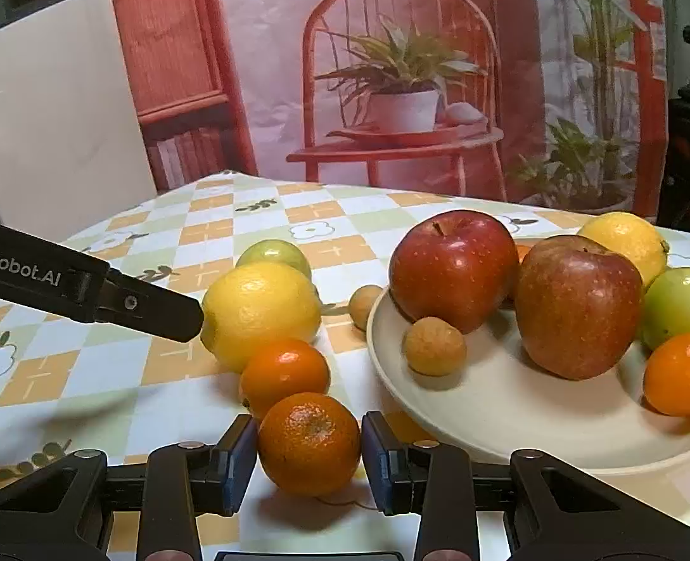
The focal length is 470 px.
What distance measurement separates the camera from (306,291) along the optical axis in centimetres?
23.1

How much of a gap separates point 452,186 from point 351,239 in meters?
0.651

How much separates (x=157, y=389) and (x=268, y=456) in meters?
0.134

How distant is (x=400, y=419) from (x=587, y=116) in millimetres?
1022

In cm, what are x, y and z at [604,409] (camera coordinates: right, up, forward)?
(11.4, -5.4, 17.9)

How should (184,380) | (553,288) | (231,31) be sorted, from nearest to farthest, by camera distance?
1. (553,288)
2. (184,380)
3. (231,31)

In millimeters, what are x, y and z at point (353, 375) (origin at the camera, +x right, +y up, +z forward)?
(4, -47, 234)

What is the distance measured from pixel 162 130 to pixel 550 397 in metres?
0.858

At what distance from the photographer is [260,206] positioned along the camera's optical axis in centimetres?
51.5

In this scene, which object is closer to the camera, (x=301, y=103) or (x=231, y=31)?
(x=231, y=31)

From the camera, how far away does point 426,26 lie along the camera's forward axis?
83.0 centimetres

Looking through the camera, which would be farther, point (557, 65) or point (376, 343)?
point (557, 65)

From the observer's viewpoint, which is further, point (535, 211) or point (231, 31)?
point (231, 31)

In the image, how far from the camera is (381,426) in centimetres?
12.1

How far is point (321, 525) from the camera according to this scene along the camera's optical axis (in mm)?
154

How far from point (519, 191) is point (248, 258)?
88.3cm

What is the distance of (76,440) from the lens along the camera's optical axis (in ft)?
0.665

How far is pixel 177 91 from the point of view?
0.815 metres

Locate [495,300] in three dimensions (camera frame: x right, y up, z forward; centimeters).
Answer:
(7.4, -0.9, 22.3)

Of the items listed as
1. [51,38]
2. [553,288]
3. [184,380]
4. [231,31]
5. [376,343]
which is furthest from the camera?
[51,38]

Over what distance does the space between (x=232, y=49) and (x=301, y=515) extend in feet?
2.788

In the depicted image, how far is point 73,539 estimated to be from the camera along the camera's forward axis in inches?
2.06

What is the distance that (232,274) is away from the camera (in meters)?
0.233
